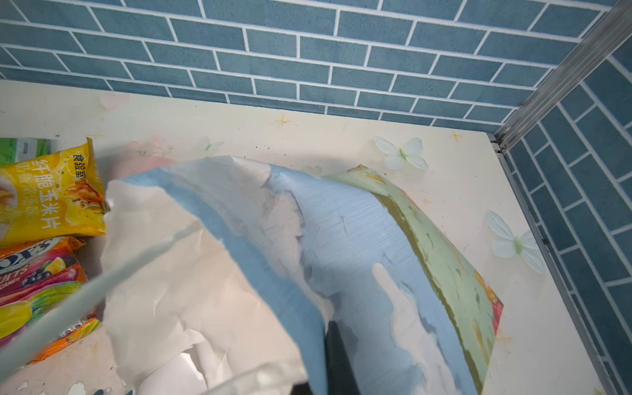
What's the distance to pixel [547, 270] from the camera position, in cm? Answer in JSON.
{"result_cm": 35.7}
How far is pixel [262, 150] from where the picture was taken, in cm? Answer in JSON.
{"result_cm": 40.7}
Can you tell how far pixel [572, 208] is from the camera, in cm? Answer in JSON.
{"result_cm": 39.4}
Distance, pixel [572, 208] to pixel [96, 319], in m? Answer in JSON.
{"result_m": 0.714}
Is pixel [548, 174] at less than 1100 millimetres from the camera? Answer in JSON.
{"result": true}
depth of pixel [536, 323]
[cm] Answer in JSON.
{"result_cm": 31.5}
